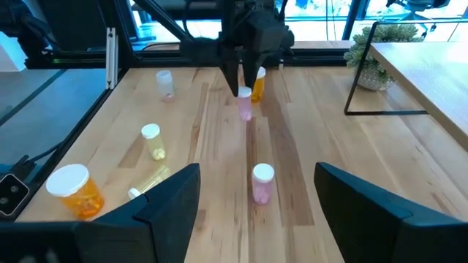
1. Does the extended centerline of the gripper come within 2cm of the pink medicine bottle? (yes/no)
No
2. How much does the wrist need to advance for the fingertips to be even with the pink medicine bottle? Measure in cm.
About 33.1cm
